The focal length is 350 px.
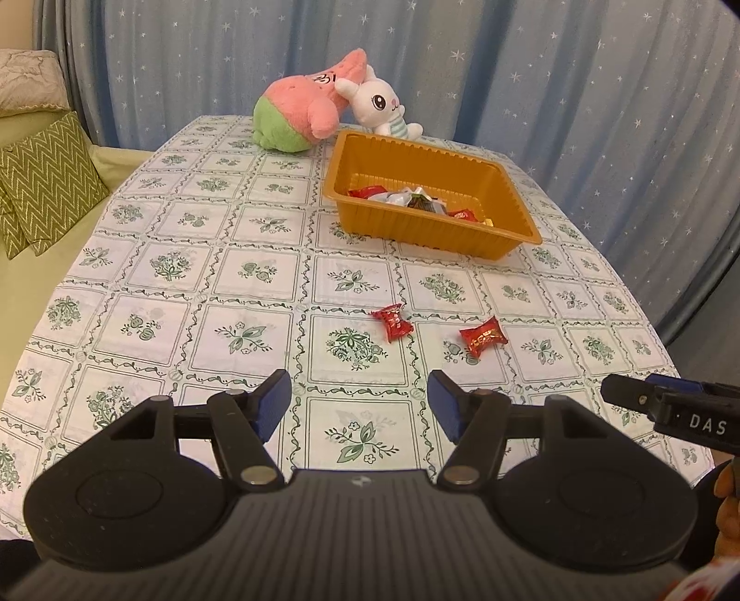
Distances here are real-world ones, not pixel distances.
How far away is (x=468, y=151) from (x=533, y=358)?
595 millimetres

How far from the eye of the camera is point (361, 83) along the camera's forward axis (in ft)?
1.771

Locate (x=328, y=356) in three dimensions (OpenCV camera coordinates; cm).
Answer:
(-2.7, 5.4, 28.8)

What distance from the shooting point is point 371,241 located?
41.4 centimetres

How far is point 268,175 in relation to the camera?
48.8cm

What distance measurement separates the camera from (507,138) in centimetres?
80.3

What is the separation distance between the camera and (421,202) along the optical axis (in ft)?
1.458

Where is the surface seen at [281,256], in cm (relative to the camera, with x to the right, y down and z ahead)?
(-8.6, -3.9, 36.8)

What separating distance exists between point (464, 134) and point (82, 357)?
3.069 feet

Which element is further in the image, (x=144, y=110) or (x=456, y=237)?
(x=144, y=110)

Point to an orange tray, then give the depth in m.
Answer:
(504, 236), 0.369 m

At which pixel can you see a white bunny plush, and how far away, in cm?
(379,109), 53.5 cm

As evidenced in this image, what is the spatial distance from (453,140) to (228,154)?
596 mm

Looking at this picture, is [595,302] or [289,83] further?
[289,83]

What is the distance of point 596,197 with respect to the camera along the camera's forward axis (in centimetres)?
81.6

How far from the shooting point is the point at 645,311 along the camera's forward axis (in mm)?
1001

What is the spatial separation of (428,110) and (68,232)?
3.667 feet

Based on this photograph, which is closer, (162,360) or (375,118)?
(162,360)

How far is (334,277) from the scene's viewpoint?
358mm
